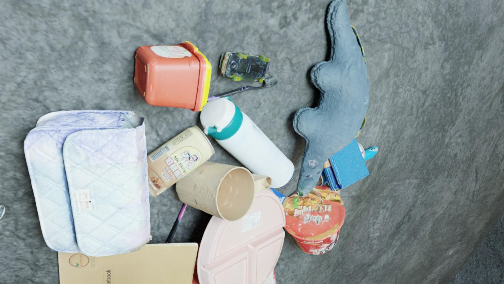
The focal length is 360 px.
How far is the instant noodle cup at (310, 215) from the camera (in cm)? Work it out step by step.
Edges: (316, 186), (315, 254)
Actual span ~ 15.2 cm
Span in pixels = sqrt((316 - 315)**2 + (254 - 186)**2) = 68 px
Distance = focal length * actual span / span in pixels = 360 * 15.2 / 68 = 80.5 cm
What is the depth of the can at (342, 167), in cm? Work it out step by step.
Edges: (322, 183), (364, 160)
Actual span ~ 10.7 cm
Span in pixels = sqrt((364 - 322)**2 + (183 - 160)**2) = 48 px
Distance = focal length * actual span / span in pixels = 360 * 10.7 / 48 = 80.2 cm
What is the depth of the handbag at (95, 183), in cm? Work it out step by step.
Edges: (88, 110), (88, 256)
Actual span ~ 18.8 cm
Span in pixels = 256 - 110 = 146 px
Distance = focal length * actual span / span in pixels = 360 * 18.8 / 146 = 46.4 cm
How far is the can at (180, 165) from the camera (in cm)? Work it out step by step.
Edges: (148, 185), (209, 141)
Actual span ~ 11.4 cm
Span in pixels = sqrt((209 - 148)**2 + (185 - 141)**2) = 75 px
Distance = focal length * actual span / span in pixels = 360 * 11.4 / 75 = 54.7 cm
